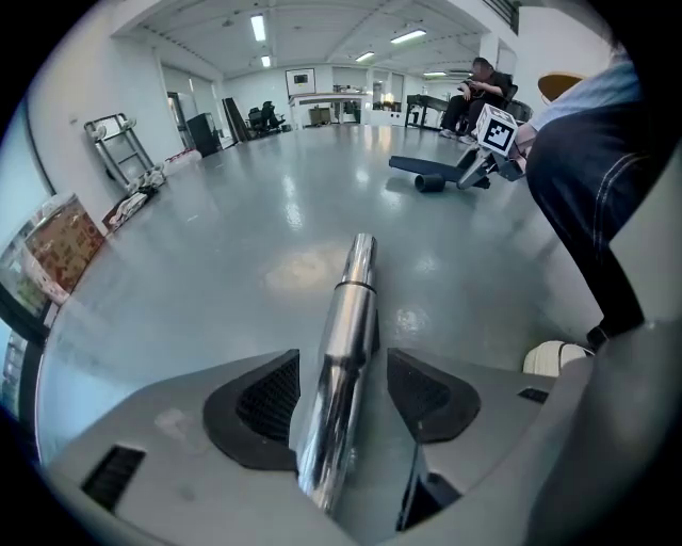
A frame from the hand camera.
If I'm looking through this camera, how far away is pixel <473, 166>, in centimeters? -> It's about 25.9 cm away.
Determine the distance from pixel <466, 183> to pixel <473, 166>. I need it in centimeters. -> Approximately 4.2 cm.
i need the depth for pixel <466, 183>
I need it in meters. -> Pixel <466, 183> sits about 0.287 m away.
